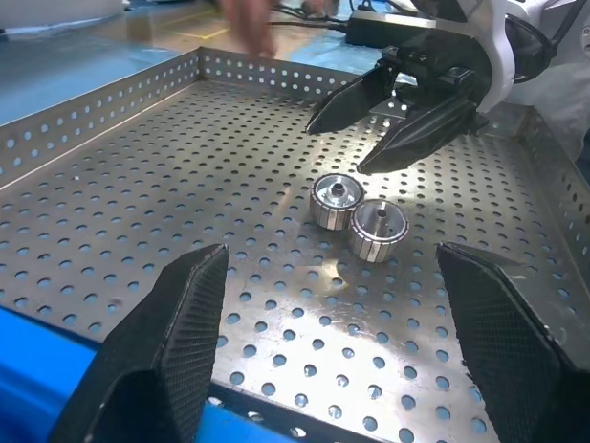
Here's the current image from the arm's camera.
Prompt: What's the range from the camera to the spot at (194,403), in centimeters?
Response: That's 7.5 cm.

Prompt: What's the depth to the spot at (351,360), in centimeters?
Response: About 17.8 cm.

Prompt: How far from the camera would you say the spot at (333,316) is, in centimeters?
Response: Maybe 19.8 cm.

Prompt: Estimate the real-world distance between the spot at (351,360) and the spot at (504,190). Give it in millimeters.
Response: Roughly 229 mm in a straight line.

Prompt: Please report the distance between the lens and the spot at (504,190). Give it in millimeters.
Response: Looks like 321 mm.

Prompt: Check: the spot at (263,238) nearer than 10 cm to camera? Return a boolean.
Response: False

